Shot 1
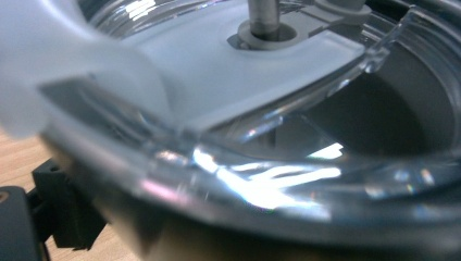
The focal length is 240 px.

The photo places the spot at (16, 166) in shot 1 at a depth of 20.1 centimetres.
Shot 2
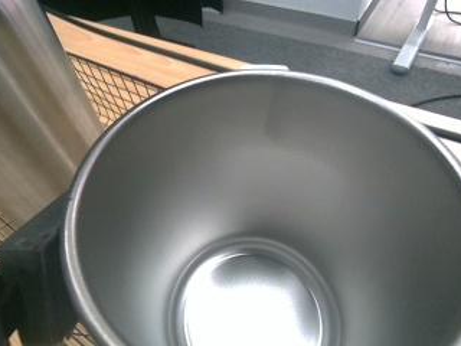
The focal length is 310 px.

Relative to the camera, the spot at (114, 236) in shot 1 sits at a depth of 16.5 centimetres.
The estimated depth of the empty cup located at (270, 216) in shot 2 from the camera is 11.3 centimetres.
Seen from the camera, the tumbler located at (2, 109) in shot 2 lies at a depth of 15.2 centimetres.
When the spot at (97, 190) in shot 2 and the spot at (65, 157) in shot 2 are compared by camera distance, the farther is the spot at (65, 157) in shot 2.
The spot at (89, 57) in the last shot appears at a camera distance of 40.2 centimetres.
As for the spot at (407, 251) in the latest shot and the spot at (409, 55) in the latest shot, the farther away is the spot at (409, 55) in the latest shot.
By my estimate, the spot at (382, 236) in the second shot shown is 8.9 centimetres from the camera.
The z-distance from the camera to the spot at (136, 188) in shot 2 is 8.8 centimetres.
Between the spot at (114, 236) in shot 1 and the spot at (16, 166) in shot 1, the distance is 11.6 centimetres.
